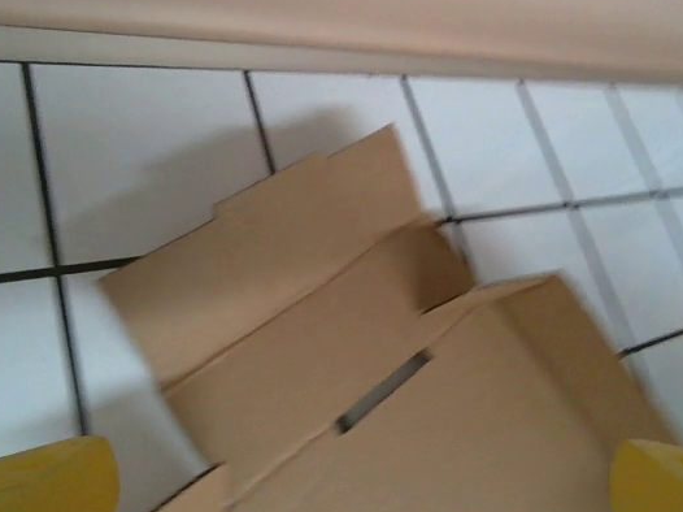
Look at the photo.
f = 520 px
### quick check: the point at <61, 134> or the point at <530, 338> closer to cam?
The point at <61, 134>.

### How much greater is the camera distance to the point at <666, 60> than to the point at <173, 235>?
22.4 cm.

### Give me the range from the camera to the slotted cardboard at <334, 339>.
23.8 cm.

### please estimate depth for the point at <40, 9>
24.2 cm.

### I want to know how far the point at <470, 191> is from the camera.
30.7 cm.

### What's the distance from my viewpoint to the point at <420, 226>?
28.2 cm.

